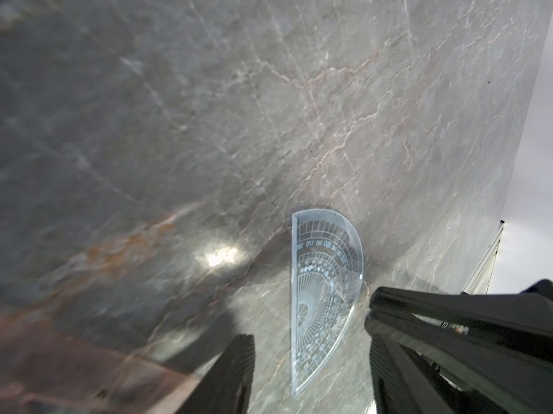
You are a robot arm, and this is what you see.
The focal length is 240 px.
(1) Would a 50 mm advance of the TCP along its approach vector fall short of the bluish protractor? Yes or no?
Solution: No.
(2) I need to line up with the bluish protractor. How far sideways?
Solution: 9 mm right, approximately.
